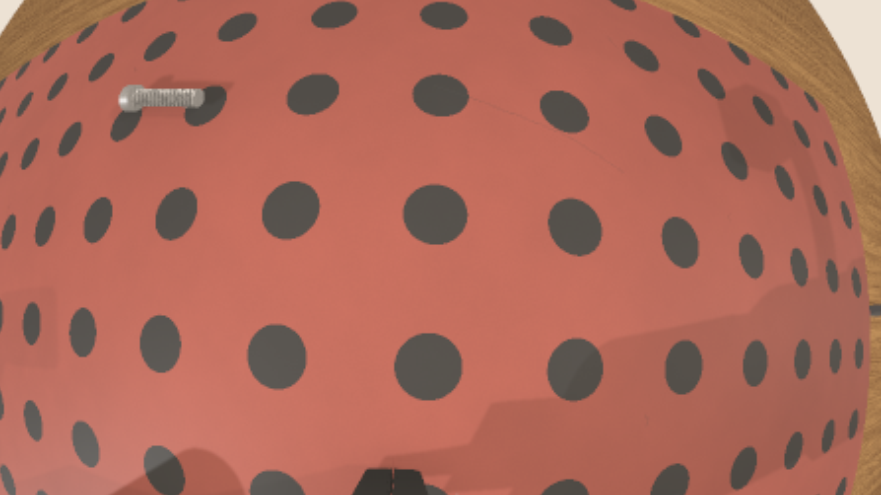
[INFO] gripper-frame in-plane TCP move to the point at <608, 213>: 73 mm right and 69 mm up
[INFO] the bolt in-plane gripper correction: 100 mm left and 122 mm up
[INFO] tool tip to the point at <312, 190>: 93 mm
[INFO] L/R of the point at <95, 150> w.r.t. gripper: Left
